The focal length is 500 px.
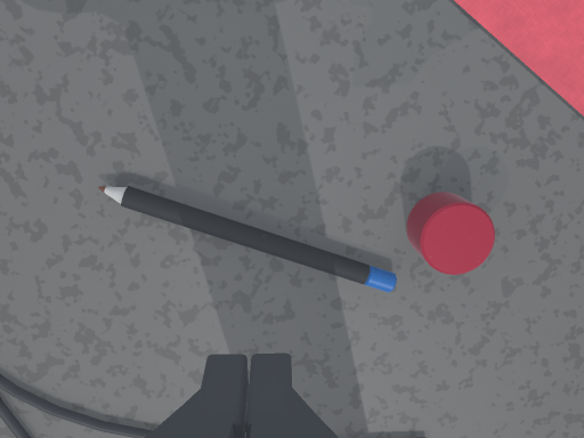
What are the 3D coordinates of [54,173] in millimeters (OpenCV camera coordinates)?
(-97, -18, 201)

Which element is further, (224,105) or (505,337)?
(505,337)

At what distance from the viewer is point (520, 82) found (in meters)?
0.201

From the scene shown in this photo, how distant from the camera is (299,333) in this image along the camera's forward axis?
8.83 inches

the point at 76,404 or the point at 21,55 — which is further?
the point at 76,404

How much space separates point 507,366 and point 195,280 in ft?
0.496

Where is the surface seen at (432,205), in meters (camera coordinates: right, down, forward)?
(0.056, -0.005, 0.197)

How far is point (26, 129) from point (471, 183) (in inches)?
7.21

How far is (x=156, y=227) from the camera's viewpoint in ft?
0.684

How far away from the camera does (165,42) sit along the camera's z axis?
7.50 inches

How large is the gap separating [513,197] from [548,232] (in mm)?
23

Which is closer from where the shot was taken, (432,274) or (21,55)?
(21,55)

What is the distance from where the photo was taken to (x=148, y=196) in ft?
0.650

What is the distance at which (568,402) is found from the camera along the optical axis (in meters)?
0.241

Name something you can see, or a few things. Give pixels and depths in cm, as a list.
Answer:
- pen [251, 237]: 20.3 cm
- cylinder [451, 233]: 19.2 cm

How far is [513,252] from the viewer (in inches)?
8.64

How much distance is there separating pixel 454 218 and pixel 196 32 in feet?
0.401

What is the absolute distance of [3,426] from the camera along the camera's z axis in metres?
0.229
